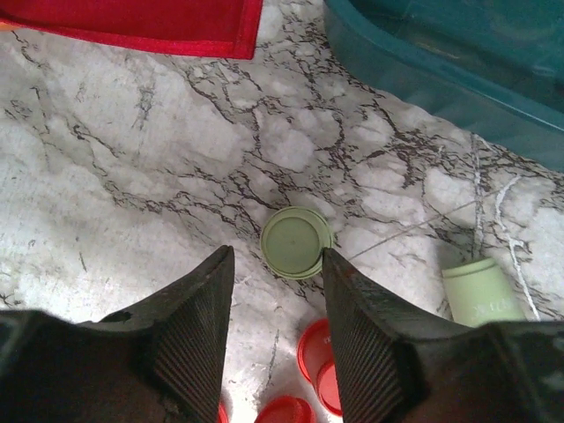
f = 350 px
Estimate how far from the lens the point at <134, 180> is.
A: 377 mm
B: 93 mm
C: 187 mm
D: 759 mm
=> C
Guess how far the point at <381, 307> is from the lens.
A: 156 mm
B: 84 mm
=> B
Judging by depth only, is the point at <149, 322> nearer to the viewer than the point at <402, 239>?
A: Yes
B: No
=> A
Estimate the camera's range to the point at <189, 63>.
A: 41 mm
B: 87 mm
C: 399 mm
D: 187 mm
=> D
